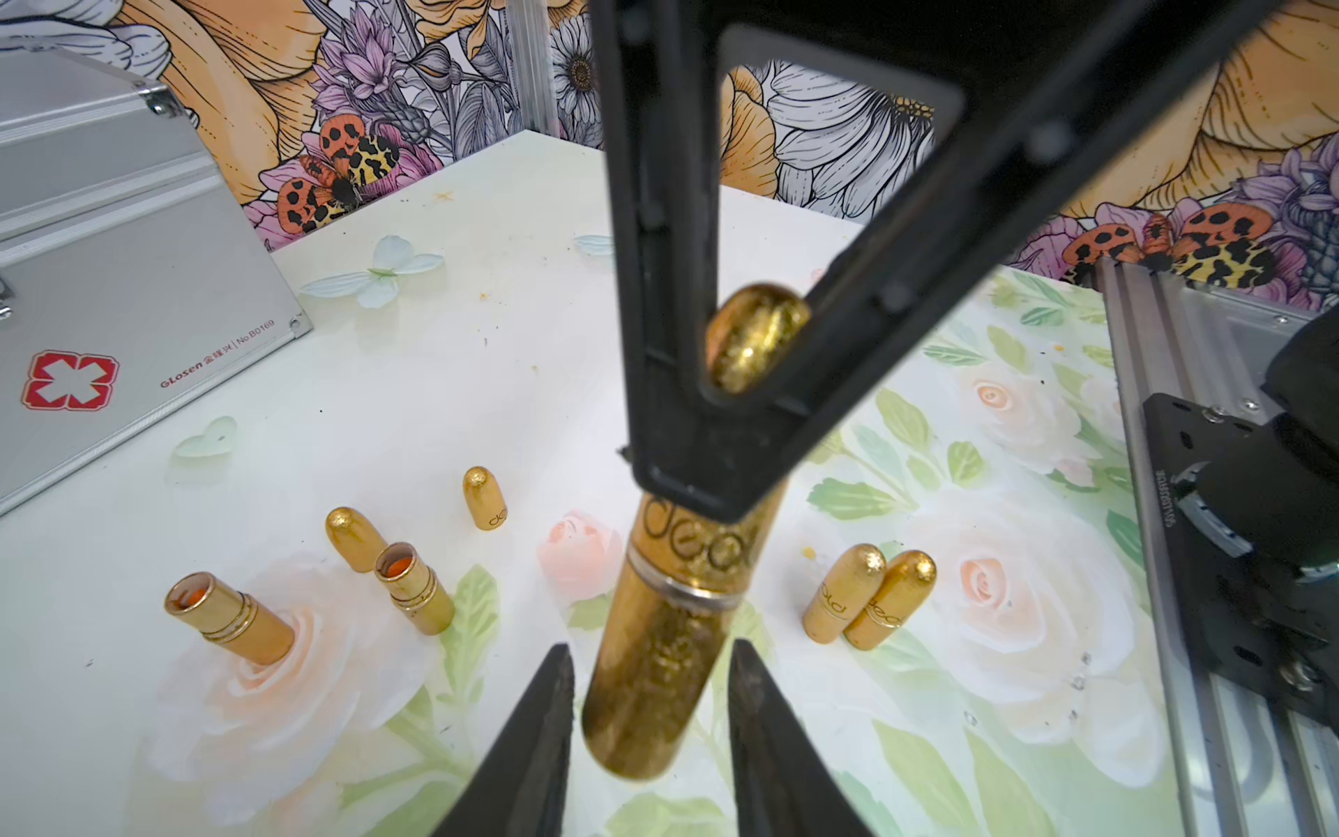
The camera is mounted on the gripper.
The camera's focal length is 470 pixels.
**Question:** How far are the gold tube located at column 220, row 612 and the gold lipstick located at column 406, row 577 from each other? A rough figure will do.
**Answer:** 8 cm

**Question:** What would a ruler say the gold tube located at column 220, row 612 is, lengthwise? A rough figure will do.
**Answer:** 6 cm

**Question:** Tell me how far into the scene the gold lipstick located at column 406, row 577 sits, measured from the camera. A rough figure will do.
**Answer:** 20 cm

